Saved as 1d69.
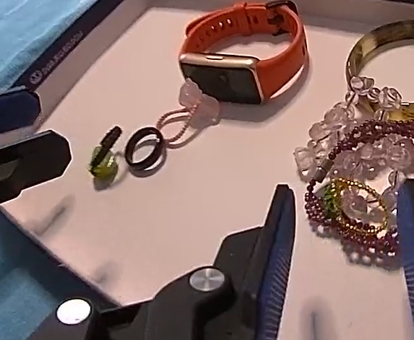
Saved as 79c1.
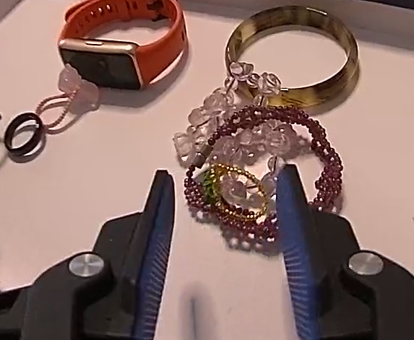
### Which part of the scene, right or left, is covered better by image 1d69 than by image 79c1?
Left

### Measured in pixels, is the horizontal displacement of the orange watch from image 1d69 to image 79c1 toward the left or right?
Left

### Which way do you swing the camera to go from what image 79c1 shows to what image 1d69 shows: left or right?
Left

